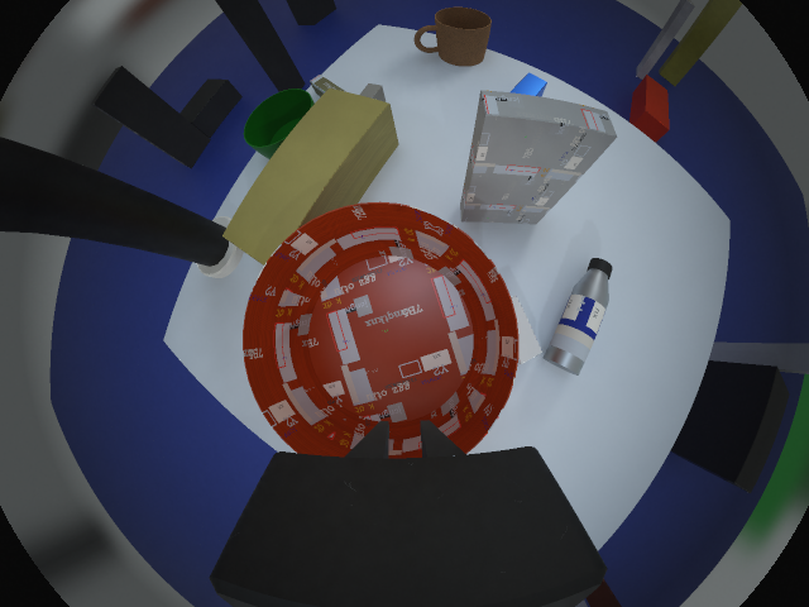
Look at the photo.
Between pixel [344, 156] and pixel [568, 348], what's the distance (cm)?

29.8

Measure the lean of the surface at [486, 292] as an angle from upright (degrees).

11

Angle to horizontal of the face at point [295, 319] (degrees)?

71

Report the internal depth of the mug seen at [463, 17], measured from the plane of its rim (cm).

7.5

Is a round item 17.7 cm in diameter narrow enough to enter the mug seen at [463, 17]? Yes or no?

no

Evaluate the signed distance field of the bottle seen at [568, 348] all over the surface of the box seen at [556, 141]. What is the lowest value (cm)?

7.6

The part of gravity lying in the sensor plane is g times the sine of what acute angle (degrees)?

7

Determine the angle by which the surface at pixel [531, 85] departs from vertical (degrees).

90

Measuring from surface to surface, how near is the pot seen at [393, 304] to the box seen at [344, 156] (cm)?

0.5

